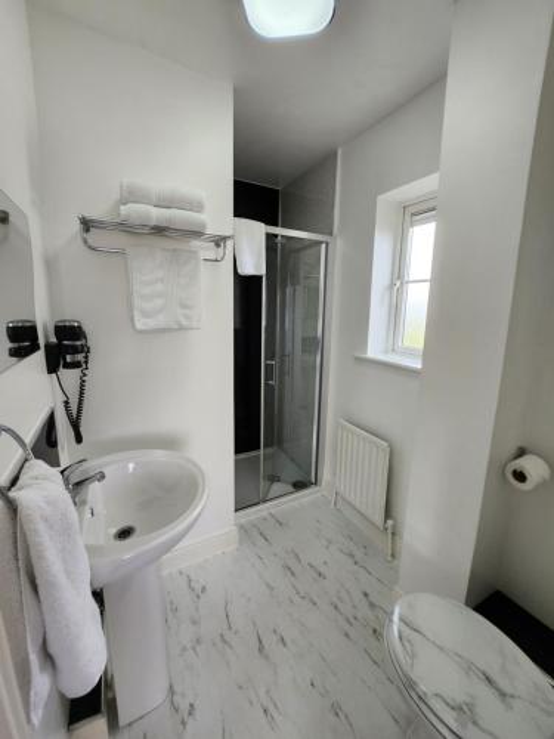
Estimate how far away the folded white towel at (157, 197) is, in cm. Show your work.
Endpoints: (120, 192), (204, 201)
True size ≈ 36.0 cm
Size in pixels = √((204 - 120)² + (201 - 192)²) = 84 px
Focal length ≈ 320 px
Depth = focal length · true size / size in pixels = 320 · 36.0 / 84 = 137.1 cm
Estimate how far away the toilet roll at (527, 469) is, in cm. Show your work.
Endpoints: (508, 482), (544, 460)
True size ≈ 14.8 cm
Size in pixels = √((544 - 508)² + (482 - 460)²) = 42 px
Depth = focal length · true size / size in pixels = 320 · 14.8 / 42 = 112.8 cm
